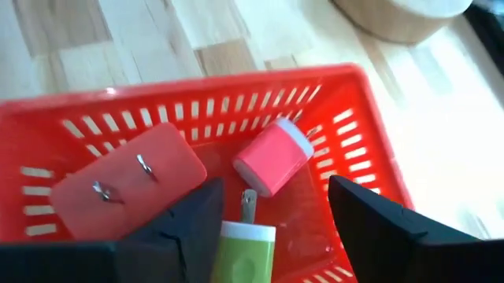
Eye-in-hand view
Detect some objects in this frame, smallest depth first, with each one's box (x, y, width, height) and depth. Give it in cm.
- red rectangular block: [50, 123, 156, 117]; 8.6 cm
- red plastic basket: [0, 65, 410, 217]; 9.6 cm
- pink cylinder: [233, 118, 80, 79]; 13.3 cm

